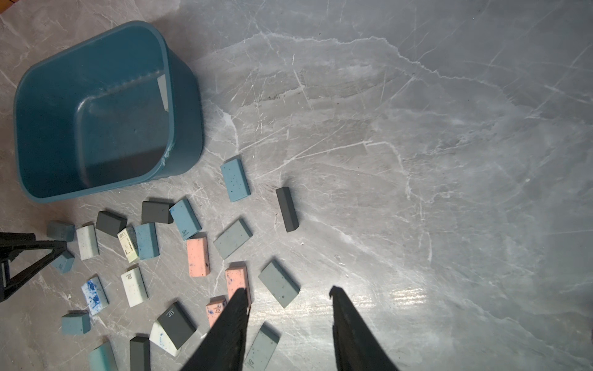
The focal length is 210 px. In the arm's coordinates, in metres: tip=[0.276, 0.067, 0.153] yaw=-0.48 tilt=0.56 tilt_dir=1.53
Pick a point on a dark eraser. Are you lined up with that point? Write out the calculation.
Dark eraser: pixel (283, 192)
Spot straight below the gripper: (324, 235)
Offset right in the image ≈ -0.041 m
Offset up in the image ≈ 0.045 m
Image right, in the arm's axes = (cos(yaw), sin(yaw)) = (cos(-0.48), sin(-0.48)) = (0.887, -0.462)
Image up, in the arm's axes = (-sin(yaw), cos(yaw)) = (0.462, 0.887)
Move = offset right × image right + offset up × image up = -0.041 × (0.887, -0.462) + 0.045 × (0.462, 0.887) = (-0.016, 0.059) m
Goal = tip + move = (0.276, 0.067) + (-0.016, 0.059) = (0.260, 0.126) m
Distance to move = √((-0.016)² + 0.059²) = 0.061 m
Lined up (within 0.02 m)? 0.061 ≥ 0.02, so no
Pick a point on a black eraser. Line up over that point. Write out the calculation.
Black eraser: pixel (155, 210)
Spot straight below the gripper: (324, 235)
Offset right in the image ≈ -0.224 m
Offset up in the image ≈ 0.020 m
Image right, in the arm's axes = (cos(yaw), sin(yaw)) = (cos(-0.48), sin(-0.48)) = (0.887, -0.462)
Image up, in the arm's axes = (-sin(yaw), cos(yaw)) = (0.462, 0.887)
Move = offset right × image right + offset up × image up = -0.224 × (0.887, -0.462) + 0.020 × (0.462, 0.887) = (-0.189, 0.121) m
Goal = tip + move = (0.276, 0.067) + (-0.189, 0.121) = (0.087, 0.188) m
Distance to move = √((-0.189)² + 0.121²) = 0.224 m
Already lined up (within 0.02 m)? 0.224 ≥ 0.02, so no
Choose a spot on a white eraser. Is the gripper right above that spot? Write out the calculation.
White eraser: pixel (134, 287)
Spot straight below the gripper: (324, 235)
Offset right in the image ≈ -0.257 m
Offset up in the image ≈ -0.080 m
Image right, in the arm's axes = (cos(yaw), sin(yaw)) = (cos(-0.48), sin(-0.48)) = (0.887, -0.462)
Image up, in the arm's axes = (-sin(yaw), cos(yaw)) = (0.462, 0.887)
Move = offset right × image right + offset up × image up = -0.257 × (0.887, -0.462) + (-0.080) × (0.462, 0.887) = (-0.265, 0.048) m
Goal = tip + move = (0.276, 0.067) + (-0.265, 0.048) = (0.011, 0.115) m
Distance to move = √((-0.265)² + 0.048²) = 0.269 m
Lined up (within 0.02 m)? 0.269 ≥ 0.02, so no
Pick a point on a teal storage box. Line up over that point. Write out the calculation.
Teal storage box: pixel (108, 108)
Spot straight below the gripper: (324, 235)
Offset right in the image ≈ -0.320 m
Offset up in the image ≈ 0.158 m
Image right, in the arm's axes = (cos(yaw), sin(yaw)) = (cos(-0.48), sin(-0.48)) = (0.887, -0.462)
Image up, in the arm's axes = (-sin(yaw), cos(yaw)) = (0.462, 0.887)
Move = offset right × image right + offset up × image up = -0.320 × (0.887, -0.462) + 0.158 × (0.462, 0.887) = (-0.211, 0.288) m
Goal = tip + move = (0.276, 0.067) + (-0.211, 0.288) = (0.065, 0.355) m
Distance to move = √((-0.211)² + 0.288²) = 0.357 m
Already lined up (within 0.02 m)? 0.357 ≥ 0.02, so no
